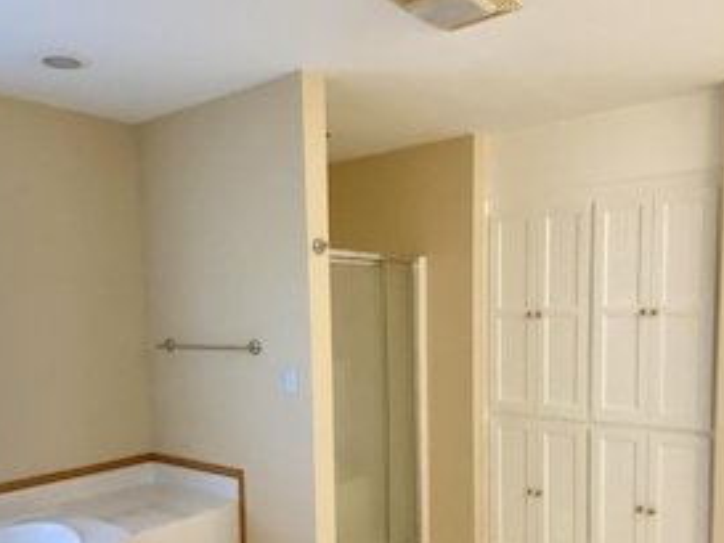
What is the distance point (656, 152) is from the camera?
304 cm

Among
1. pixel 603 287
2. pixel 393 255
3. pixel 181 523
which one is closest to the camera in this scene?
pixel 181 523

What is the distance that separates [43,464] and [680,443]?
277 cm

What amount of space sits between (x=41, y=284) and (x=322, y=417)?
1351 millimetres

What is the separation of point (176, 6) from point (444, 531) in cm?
281

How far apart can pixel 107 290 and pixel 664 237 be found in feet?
8.13

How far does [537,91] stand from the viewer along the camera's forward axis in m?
2.90

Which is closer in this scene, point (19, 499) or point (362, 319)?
point (19, 499)

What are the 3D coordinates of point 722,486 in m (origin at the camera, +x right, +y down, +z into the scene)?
(1.47, 0.89, 2.67)

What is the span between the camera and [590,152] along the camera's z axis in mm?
3237

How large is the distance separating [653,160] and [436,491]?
196cm

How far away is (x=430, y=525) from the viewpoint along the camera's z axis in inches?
142

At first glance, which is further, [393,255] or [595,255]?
[393,255]

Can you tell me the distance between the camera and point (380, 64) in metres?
2.56

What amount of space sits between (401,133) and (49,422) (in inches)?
84.4

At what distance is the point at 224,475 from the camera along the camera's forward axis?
9.39ft

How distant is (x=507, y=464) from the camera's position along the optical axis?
3.43m

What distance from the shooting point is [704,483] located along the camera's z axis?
282cm

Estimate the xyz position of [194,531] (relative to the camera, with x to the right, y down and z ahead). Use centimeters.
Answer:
(-69, 108, 263)

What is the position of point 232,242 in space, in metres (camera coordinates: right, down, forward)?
(-0.53, -0.09, 2.82)

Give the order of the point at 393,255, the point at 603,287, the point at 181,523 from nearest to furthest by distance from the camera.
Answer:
the point at 181,523 → the point at 603,287 → the point at 393,255

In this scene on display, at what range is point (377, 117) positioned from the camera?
3.23 m
